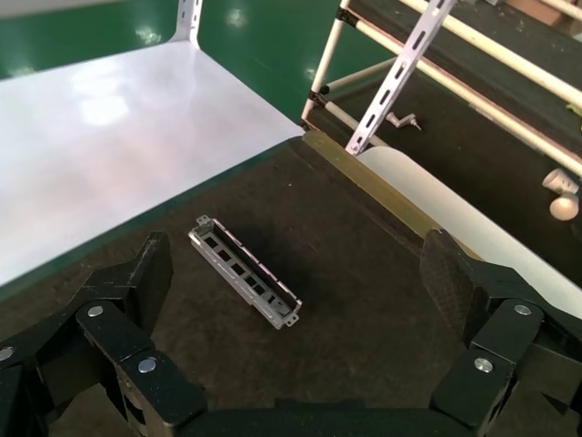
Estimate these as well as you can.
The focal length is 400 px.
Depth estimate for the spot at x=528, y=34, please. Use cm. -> About 124.0 cm
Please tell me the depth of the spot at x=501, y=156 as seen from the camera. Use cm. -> About 150.8 cm
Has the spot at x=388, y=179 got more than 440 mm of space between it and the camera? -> Yes
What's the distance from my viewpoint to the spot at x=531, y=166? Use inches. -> About 60.6 in
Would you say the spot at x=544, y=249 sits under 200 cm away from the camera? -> Yes
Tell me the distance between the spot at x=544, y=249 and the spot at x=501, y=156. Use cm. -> About 40.5 cm
